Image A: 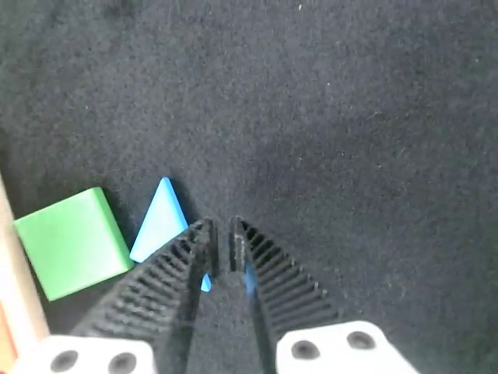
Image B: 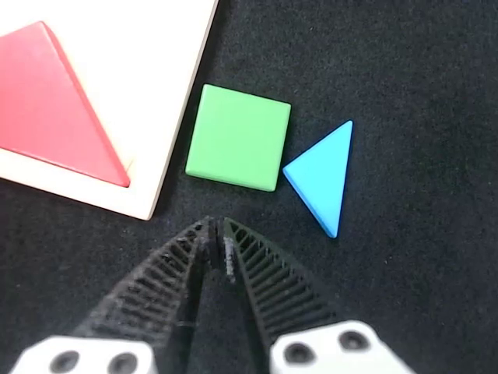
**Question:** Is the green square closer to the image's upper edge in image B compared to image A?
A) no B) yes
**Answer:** B)

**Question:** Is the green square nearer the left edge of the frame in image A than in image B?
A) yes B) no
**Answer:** A)

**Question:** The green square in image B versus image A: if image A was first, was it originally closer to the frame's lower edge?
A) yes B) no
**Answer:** A)

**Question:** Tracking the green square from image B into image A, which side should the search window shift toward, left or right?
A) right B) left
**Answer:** B)

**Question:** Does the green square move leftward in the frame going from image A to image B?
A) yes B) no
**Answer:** B)

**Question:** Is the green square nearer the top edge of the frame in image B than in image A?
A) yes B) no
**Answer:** A)

